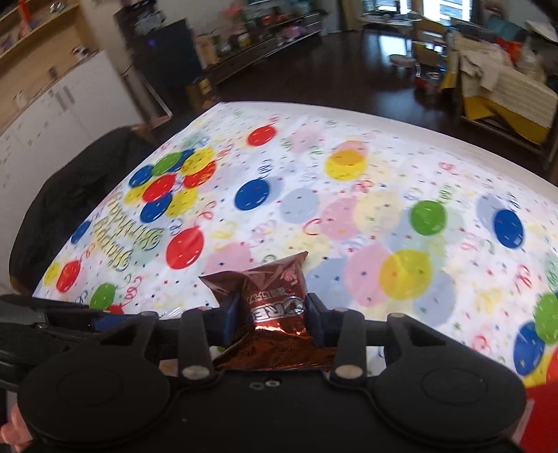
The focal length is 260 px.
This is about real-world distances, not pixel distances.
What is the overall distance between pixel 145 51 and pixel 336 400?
227.3 cm

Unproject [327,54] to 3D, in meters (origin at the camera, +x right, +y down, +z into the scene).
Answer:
(0.638, -2.186, 2.490)

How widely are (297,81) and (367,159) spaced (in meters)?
2.25

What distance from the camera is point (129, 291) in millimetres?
233

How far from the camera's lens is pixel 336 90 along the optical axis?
185.6 centimetres

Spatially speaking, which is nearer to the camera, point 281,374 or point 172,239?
point 281,374

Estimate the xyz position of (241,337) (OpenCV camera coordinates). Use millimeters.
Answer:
(-16, 49, 121)

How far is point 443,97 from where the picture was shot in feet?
4.85

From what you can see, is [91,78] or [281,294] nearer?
[281,294]

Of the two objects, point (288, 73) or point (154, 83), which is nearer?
point (154, 83)

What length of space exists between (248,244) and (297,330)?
12.6cm

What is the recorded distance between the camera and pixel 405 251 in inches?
7.82

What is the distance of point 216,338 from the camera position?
92 mm

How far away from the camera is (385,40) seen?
2591 mm

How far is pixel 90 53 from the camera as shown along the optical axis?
1099mm

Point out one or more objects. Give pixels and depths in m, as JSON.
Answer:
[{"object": "dark jacket", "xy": [70, 195], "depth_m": 0.410}, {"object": "brown foil snack packet", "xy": [269, 279], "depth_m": 0.145}]

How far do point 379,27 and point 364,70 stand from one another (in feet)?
2.79

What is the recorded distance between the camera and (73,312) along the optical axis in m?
0.15
